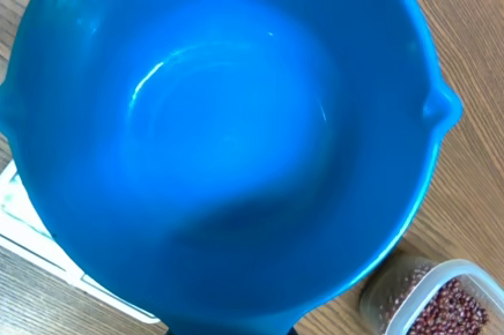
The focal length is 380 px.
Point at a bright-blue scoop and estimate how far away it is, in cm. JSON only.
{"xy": [227, 126], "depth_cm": 12.1}
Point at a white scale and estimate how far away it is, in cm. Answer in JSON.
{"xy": [5, 221], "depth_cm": 23.9}
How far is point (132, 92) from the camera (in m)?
0.114
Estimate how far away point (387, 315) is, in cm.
32.9
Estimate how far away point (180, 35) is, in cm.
11.3
